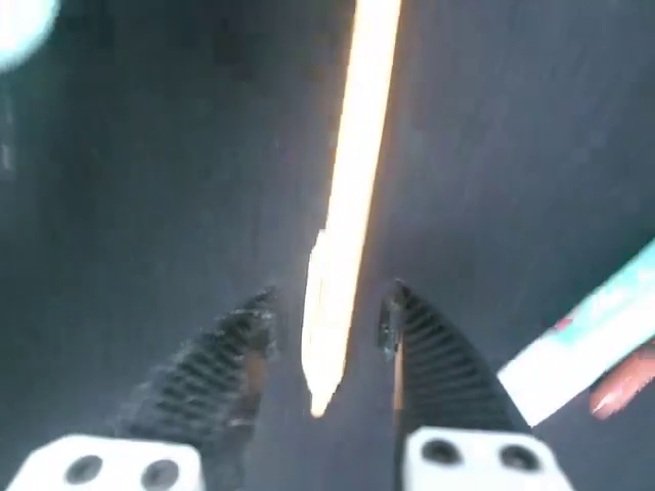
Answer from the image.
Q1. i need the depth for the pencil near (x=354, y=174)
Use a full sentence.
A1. In camera coordinates, the pencil near (x=354, y=174) has a depth of 135 millimetres.

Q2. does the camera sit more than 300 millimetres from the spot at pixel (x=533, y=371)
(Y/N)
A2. N

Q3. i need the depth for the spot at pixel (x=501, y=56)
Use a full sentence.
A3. Seen from the camera, the spot at pixel (x=501, y=56) lies at a depth of 127 millimetres.

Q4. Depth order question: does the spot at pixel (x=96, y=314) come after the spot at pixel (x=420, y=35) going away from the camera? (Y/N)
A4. Y

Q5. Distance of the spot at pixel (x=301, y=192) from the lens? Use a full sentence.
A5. The z-distance from the camera to the spot at pixel (x=301, y=192) is 142 millimetres.

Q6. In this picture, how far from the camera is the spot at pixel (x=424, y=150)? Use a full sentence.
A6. The estimated depth of the spot at pixel (x=424, y=150) from the camera is 137 millimetres.

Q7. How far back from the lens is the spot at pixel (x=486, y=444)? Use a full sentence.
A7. Along the camera's viewing axis, the spot at pixel (x=486, y=444) is 77 millimetres out.

